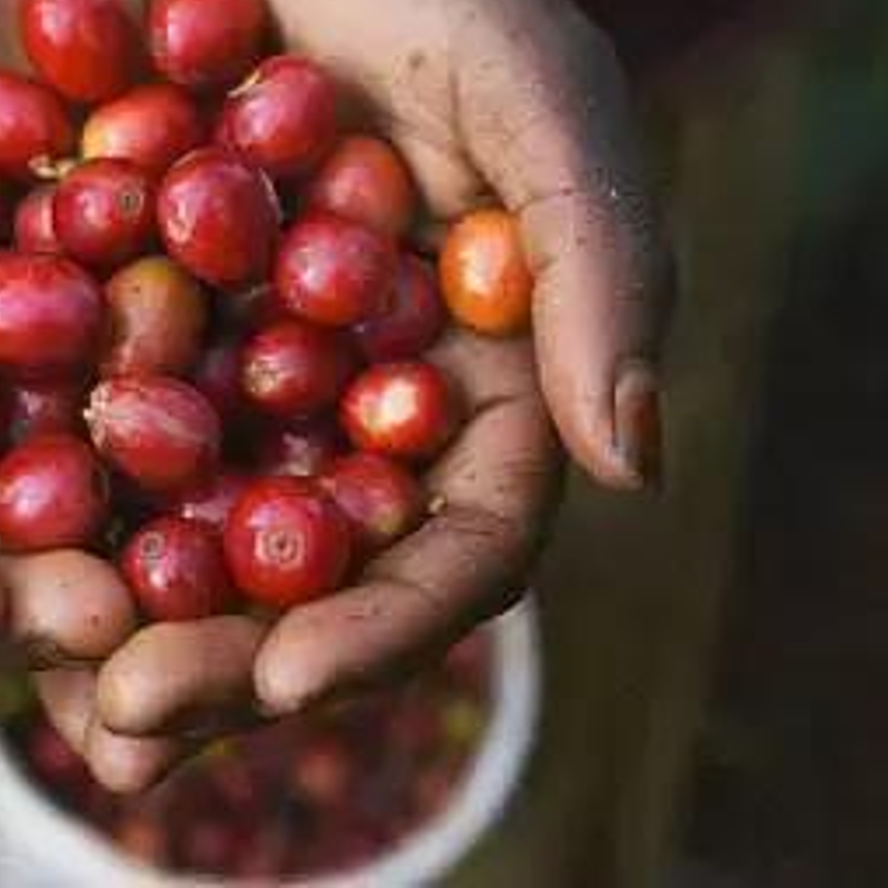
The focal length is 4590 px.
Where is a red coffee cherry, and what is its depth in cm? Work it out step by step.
Location: (218, 218)
Edges: (187, 155), (249, 281)
Apparent size = sqrt((249 - 187)^2 + (281 - 155)^2) = 140 px
Actual size ≈ 1.8 cm
Distance from the camera = focal length * actual size / apparent size = 4590 * 1.8 / 140 = 59.0 cm
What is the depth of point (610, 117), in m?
0.560
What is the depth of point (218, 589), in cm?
55.9
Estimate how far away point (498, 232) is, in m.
0.572
